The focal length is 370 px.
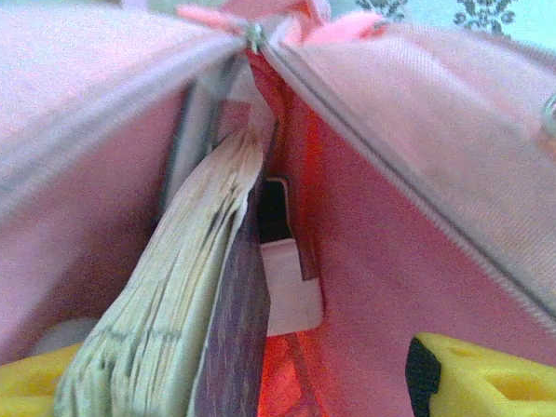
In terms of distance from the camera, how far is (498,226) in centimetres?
8.4

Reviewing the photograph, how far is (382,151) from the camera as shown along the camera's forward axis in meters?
0.092

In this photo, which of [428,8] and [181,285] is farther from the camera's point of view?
[428,8]

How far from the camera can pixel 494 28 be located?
1.534ft

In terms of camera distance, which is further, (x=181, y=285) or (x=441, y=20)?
(x=441, y=20)

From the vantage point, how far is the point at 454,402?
0.228 ft

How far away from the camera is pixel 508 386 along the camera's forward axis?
7.1cm

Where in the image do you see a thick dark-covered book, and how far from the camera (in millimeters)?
(174,315), 71 millimeters

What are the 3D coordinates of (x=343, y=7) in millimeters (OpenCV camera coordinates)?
(94, -290, 530)

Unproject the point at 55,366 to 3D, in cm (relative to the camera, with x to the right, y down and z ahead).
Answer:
(-4.4, 3.1, 7.1)

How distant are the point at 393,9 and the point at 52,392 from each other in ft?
1.884

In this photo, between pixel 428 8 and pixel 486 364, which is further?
pixel 428 8

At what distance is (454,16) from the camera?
48.3cm

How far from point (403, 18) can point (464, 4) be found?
2.96 inches

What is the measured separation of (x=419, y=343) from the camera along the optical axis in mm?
86

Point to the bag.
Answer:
(435, 176)

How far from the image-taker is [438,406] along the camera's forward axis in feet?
0.250
